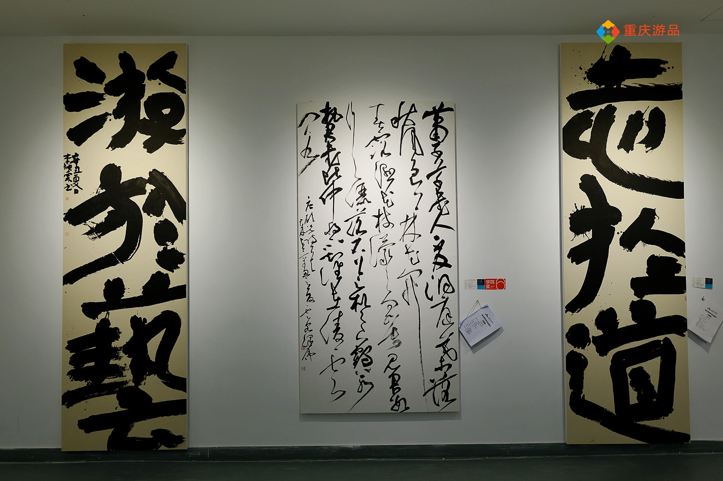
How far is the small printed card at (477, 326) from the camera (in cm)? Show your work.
Edges: (462, 335), (494, 314)
Actual size: about 31.6 cm
Apparent size = sqrt((494 - 462)^2 + (335 - 314)^2) = 38 px
Focal length: about 620 px
Depth = focal length * actual size / apparent size = 620 * 31.6 / 38 = 515.6 cm
